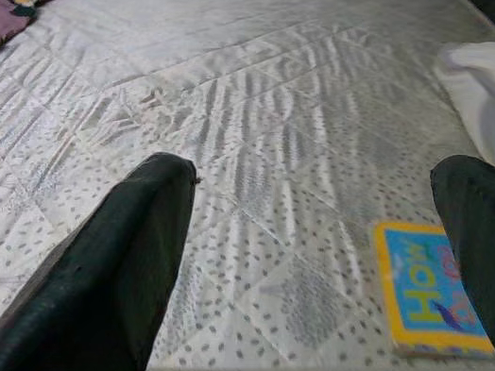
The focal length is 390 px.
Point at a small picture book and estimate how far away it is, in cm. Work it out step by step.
Location: (428, 298)
Edge pixels: (390, 221), (446, 355)
Span in pixels = √((446 − 390)² + (355 − 221)²) = 145 px
True span ≈ 17.5 cm
Distance = focal length × true span ÷ span in pixels = 390 × 17.5 ÷ 145 = 47.1 cm
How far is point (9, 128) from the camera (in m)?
0.628
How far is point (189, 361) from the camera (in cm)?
39.2
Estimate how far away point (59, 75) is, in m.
0.756
